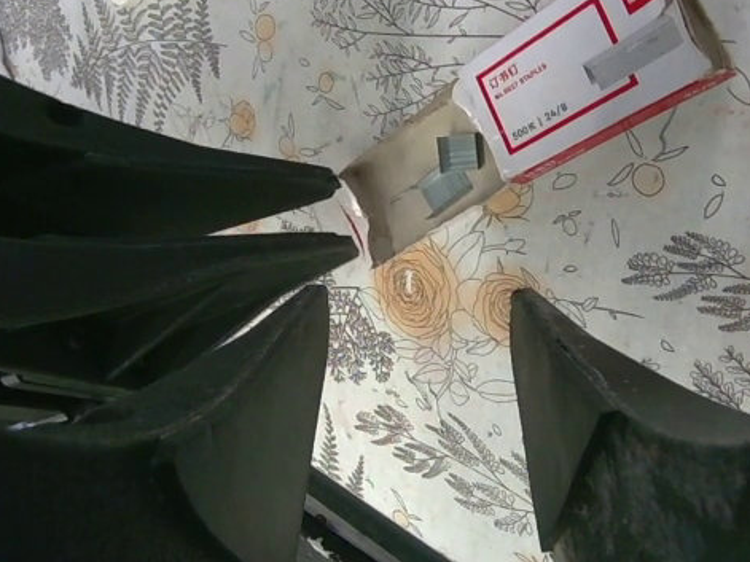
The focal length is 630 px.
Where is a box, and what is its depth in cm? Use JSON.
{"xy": [626, 46], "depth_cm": 16.0}
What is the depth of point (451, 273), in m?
0.22
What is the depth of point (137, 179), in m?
0.17
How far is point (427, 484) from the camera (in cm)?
25.0
